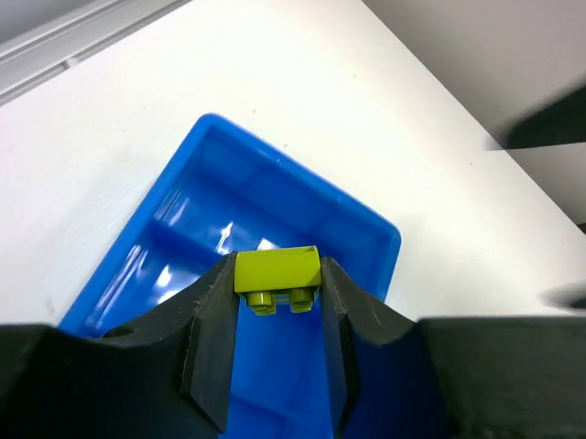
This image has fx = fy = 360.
When point x=415, y=192 and point x=403, y=44 are compared by camera distance, the farther is point x=403, y=44.
The vector from point x=415, y=192 to point x=249, y=262 has a length of 371 millimetres.
Seen from the camera, point x=52, y=87 lies further off than point x=249, y=262 by about 181 millimetres.
